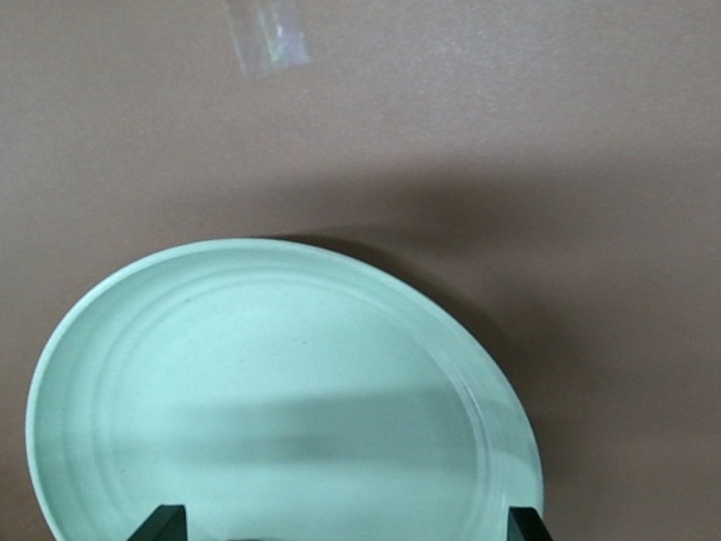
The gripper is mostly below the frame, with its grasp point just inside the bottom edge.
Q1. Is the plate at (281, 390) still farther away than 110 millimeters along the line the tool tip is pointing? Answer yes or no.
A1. no

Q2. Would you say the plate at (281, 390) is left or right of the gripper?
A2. left

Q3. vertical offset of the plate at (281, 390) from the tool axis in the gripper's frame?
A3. up 28 millimeters

